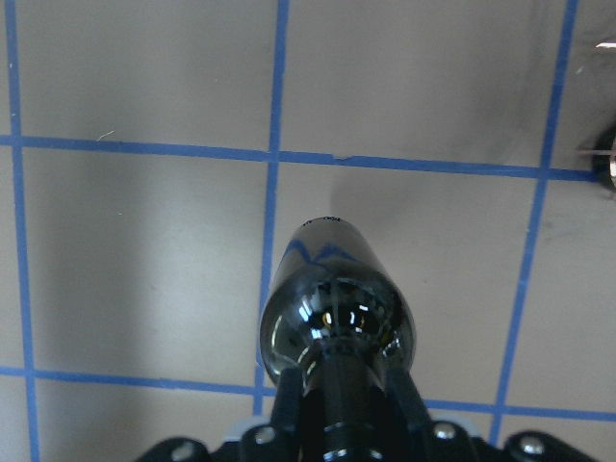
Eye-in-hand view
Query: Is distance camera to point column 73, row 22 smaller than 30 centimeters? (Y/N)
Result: N.
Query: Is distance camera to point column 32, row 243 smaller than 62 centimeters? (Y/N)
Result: Y.
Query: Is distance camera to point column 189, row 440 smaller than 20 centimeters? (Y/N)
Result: Y.
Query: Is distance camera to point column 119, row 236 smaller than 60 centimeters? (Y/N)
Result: Y.
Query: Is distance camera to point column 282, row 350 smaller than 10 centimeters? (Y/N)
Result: N.
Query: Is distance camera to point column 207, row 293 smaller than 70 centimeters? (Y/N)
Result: Y.
